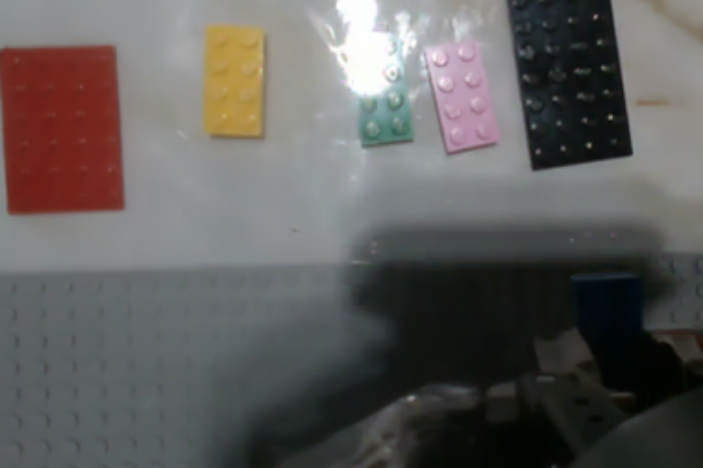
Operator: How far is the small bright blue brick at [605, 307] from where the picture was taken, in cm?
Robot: Approximately 19.6 centimetres.
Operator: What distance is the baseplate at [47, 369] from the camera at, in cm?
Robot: Approximately 24.4 centimetres.
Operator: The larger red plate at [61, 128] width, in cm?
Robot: Approximately 3.2 centimetres.
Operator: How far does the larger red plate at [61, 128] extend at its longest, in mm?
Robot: Approximately 47 millimetres.
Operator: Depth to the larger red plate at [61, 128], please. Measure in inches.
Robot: Approximately 9.6 inches.
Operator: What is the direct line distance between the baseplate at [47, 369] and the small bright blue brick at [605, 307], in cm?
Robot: Approximately 16.4 centimetres.
